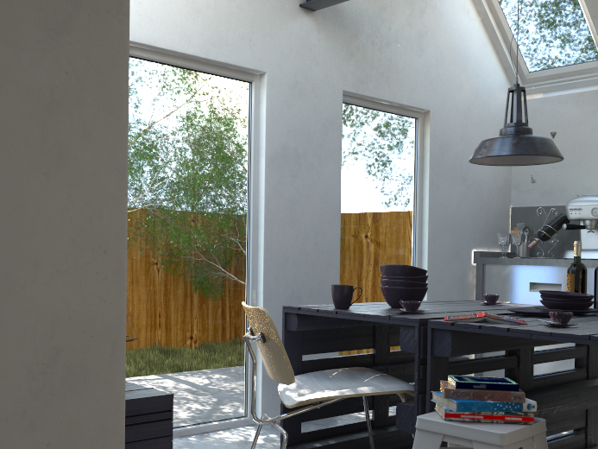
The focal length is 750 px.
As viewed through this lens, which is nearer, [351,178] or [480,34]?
[351,178]

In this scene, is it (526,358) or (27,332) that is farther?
(526,358)

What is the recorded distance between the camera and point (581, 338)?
104 inches

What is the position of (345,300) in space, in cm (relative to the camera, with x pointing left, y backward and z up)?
(-21, -349, -35)

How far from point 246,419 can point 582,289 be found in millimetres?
1996

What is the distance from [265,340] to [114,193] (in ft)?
5.12

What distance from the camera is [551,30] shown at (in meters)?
6.22

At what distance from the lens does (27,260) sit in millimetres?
1572

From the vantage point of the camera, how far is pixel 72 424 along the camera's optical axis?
164 centimetres

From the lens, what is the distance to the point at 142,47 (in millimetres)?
4028

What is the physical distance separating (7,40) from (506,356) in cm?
270

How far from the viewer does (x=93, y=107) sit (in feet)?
5.59

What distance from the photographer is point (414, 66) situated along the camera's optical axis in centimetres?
567

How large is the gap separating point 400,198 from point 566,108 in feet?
5.56

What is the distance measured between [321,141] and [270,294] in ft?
3.50

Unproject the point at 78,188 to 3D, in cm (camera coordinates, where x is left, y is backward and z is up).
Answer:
(50, -167, 8)

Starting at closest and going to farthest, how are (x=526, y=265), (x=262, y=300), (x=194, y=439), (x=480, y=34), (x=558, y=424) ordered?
(x=558, y=424) → (x=194, y=439) → (x=262, y=300) → (x=526, y=265) → (x=480, y=34)

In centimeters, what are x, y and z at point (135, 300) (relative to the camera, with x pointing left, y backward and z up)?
(89, -398, -41)

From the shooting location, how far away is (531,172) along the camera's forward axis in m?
6.52

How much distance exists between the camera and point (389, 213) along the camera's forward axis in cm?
556

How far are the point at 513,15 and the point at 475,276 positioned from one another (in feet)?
6.80

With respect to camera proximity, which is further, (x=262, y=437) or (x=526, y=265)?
(x=526, y=265)

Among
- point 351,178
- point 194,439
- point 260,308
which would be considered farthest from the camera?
point 351,178
